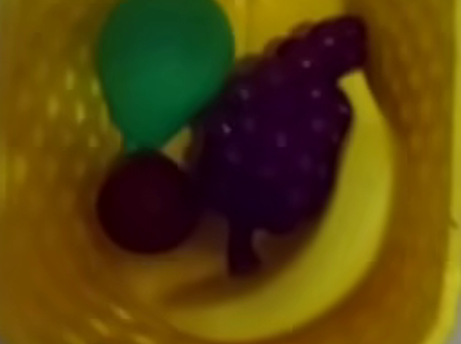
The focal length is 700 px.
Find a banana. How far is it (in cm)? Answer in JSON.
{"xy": [368, 189], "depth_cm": 32.2}
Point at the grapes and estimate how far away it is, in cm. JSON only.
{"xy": [280, 135], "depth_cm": 31.7}
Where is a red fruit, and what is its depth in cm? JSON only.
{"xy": [144, 201], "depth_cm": 32.1}
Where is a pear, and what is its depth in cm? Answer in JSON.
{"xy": [162, 54], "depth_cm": 30.4}
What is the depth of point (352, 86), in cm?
32.9
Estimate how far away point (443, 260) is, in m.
0.260
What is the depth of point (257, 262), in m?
0.324
